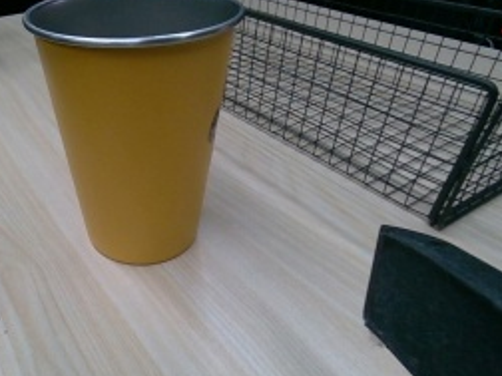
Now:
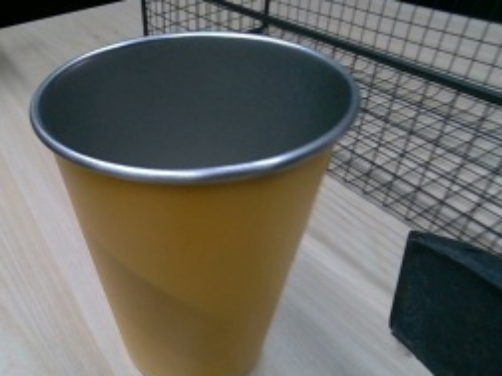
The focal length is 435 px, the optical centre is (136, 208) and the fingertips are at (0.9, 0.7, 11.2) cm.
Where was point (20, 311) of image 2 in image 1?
[2, 219]
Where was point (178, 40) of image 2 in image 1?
out of view
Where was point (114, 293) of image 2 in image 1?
[80, 167]
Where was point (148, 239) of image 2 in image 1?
[106, 101]
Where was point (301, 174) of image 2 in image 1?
[207, 51]
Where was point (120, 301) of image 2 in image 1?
[85, 174]
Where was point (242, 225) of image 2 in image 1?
[169, 88]
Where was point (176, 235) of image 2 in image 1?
[125, 95]
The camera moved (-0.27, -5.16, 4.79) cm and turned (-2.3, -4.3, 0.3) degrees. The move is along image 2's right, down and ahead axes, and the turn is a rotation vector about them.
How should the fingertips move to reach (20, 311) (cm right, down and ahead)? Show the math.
In image 1: (2, 219)
Lens distortion: small
Without the rotation = (2, 219) rotated by (2.3, 4.3, -0.3) degrees = (37, 202)
Disparity in y = 202 - 311 = -109 px
Pixels from centre = 202 - 208 = -6 px
Depth = (focal length · move down - pixels from centre · move ahead) / disparity = (435 · (-5.16) - (-6) · 4.79) / (-109) = (-2244.6 - (-28.74)) / (-109) = -2215.86 / (-109) = 20.3 cm
Right of the camera = (x - centre x) · depth / focal length = (20 - 136) · 20.3 / 435 = -5.4 cm
Down from the camera = (y - centre y) · depth / focal length = (311 - 208) · 20.3 / 435 = 4.8 cm
From the fingertips = (right, down, depth) - fingertips = (-5.4, 4.8, 20.3) - (0.9, 0.7, 11.2) = (-6.3, 4.1, 9.1) cm
Between the fingers? no
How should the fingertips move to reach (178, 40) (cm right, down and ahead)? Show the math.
In image 1: out of view, so can't triangulate
Depth by eye ≈ 14.9 cm
Right of the camera = (x - centre x) · depth / focal length = (178 - 136) · 14.9 / 435 = 1.4 cm
Down from the camera = (y - centre y) · depth / focal length = (40 - 208) · 14.9 / 435 = -5.8 cm
From the fingertips = (right, down, depth) - fingertips = (1.4, -5.8, 14.9) - (0.9, 0.7, 11.2) = (0.5, -6.5, 3.7) cm
Between the fingers? no
